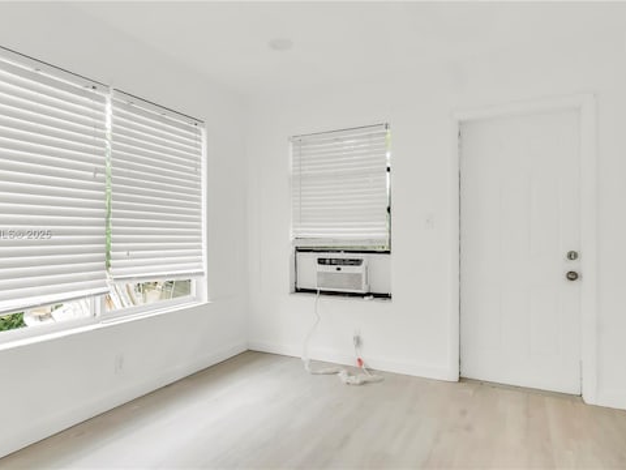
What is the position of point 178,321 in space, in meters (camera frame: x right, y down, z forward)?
(-1.09, 0.70, 3.39)

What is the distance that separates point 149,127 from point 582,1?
2.99m

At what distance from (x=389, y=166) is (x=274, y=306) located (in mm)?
1731

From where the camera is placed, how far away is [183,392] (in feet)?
10.2

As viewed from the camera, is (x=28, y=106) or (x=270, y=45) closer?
(x=28, y=106)

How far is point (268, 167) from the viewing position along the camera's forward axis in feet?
13.9

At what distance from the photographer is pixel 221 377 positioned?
11.3 feet

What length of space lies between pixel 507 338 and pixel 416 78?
86.9 inches

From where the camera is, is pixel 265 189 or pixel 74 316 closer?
pixel 74 316

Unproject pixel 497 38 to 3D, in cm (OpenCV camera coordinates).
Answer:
(131, -139, 306)

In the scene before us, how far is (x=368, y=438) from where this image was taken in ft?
8.04

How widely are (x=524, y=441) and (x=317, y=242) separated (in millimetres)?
2280

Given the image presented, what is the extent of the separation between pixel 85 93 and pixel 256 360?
258 cm

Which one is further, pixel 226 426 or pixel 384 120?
pixel 384 120

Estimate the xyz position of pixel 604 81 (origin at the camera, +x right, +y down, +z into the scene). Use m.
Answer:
(2.00, -1.05, 2.99)

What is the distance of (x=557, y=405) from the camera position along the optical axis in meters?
2.95

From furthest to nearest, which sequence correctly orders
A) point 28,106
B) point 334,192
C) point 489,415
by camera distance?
1. point 334,192
2. point 489,415
3. point 28,106

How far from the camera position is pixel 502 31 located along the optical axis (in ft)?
9.73

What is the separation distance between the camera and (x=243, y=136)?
4.26 meters

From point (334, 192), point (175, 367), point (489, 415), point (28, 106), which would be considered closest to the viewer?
point (28, 106)

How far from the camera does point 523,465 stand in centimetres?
219

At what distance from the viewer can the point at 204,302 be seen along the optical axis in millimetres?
3738

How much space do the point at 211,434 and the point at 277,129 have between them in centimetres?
279
